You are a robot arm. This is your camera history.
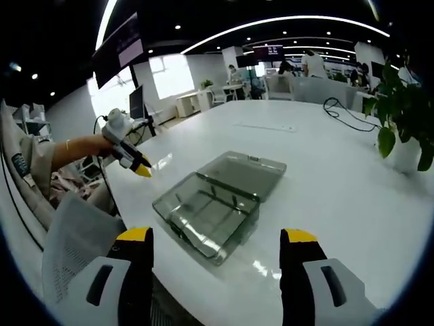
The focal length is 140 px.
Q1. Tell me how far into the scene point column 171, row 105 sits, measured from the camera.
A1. approx. 4.67 m

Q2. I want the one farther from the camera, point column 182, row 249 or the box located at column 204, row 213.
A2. the box located at column 204, row 213

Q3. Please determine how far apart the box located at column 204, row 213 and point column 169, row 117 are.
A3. approx. 5.14 m

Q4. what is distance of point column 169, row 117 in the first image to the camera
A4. approx. 4.76 m

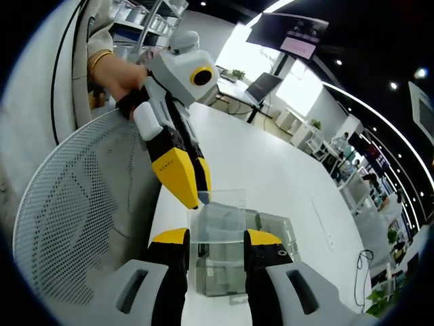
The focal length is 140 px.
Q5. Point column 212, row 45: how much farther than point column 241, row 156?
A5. approx. 2.83 m

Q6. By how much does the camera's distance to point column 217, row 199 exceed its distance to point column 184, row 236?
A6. approx. 0.04 m

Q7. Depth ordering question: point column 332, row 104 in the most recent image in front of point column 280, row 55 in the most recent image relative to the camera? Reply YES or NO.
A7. NO

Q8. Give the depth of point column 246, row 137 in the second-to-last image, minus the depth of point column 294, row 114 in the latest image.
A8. -3.34 m

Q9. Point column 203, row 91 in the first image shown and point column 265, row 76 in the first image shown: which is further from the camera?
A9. point column 203, row 91 in the first image shown

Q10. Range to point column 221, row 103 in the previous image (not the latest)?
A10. approx. 3.51 m

